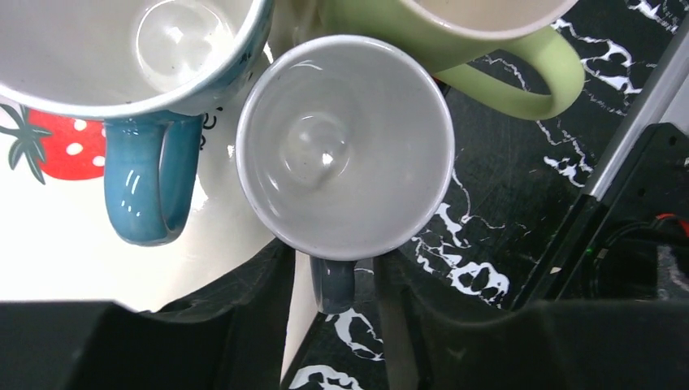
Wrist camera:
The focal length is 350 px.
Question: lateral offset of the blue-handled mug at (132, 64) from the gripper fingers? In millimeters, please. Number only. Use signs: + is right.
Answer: -95

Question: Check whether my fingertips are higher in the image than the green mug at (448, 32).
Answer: no

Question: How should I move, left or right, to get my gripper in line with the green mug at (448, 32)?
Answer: right

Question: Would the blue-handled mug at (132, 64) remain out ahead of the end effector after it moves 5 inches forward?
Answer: no

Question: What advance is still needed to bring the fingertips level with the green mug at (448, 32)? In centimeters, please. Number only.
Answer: 1.3

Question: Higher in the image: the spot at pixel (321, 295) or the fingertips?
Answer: the fingertips

